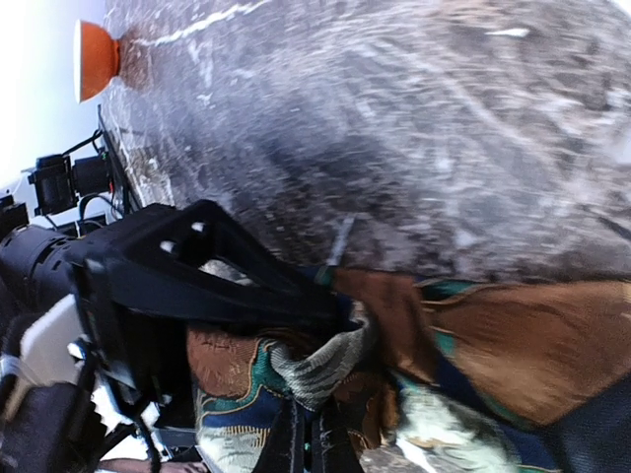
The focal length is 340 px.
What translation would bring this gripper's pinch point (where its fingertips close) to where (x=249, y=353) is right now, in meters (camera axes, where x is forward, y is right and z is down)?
(0.004, -0.017, -0.017)

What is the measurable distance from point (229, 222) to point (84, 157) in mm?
448

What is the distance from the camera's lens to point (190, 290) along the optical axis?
10.1cm

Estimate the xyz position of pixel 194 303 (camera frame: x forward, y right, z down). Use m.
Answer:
(0.102, -0.035, 0.021)

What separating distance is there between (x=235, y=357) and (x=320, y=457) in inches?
1.77

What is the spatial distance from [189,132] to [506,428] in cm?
22.7

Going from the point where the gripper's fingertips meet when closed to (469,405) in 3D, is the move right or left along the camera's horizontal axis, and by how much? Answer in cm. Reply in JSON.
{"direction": "right", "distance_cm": 4.7}

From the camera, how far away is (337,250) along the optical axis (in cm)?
12.6

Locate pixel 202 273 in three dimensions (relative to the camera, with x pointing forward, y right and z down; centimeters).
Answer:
(10.8, -3.4, 1.2)

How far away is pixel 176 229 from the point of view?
12.6 centimetres

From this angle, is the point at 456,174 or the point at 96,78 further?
the point at 96,78

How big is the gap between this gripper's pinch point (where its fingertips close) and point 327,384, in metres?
0.013

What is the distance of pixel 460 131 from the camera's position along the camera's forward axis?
7.8 centimetres

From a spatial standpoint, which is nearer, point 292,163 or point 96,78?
point 292,163

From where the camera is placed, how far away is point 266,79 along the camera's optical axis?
0.133 meters

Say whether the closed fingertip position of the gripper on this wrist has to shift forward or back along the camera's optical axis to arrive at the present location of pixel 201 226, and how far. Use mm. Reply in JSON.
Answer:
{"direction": "forward", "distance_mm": 43}

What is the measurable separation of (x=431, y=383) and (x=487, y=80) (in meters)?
0.087

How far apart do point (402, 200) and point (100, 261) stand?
0.099m

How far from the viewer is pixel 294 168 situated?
0.134 metres

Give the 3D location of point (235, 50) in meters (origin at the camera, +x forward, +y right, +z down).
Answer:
(0.147, -0.035, -0.092)

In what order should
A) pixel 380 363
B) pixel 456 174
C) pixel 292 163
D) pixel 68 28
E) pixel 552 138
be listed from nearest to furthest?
pixel 552 138
pixel 456 174
pixel 380 363
pixel 292 163
pixel 68 28

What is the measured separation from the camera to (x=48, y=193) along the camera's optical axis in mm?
383

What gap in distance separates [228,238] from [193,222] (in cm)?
1.6

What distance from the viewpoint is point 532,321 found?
0.068 metres

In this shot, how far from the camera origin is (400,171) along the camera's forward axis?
0.096m

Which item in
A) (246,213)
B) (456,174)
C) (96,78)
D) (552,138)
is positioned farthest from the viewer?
(96,78)

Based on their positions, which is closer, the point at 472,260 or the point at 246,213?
the point at 472,260
